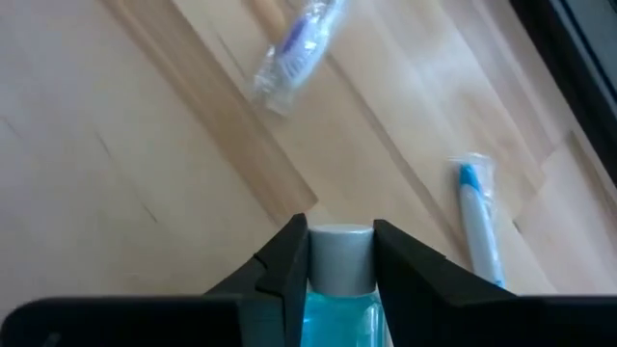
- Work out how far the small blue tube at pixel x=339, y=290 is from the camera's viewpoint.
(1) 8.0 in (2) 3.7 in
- (2)
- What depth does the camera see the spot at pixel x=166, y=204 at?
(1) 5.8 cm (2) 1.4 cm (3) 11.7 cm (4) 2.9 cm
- (3)
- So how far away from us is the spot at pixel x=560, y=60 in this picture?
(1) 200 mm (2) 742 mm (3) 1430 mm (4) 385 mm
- (1)
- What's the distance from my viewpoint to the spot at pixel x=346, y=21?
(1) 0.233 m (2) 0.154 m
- (2)
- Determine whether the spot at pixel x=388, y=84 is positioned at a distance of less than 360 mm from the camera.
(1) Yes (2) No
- (1)
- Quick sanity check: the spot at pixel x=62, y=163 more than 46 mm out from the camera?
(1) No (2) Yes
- (2)
